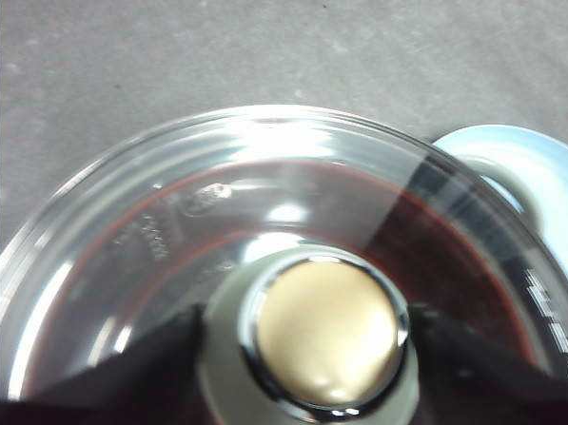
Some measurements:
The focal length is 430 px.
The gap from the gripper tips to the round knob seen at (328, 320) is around 2.0cm.
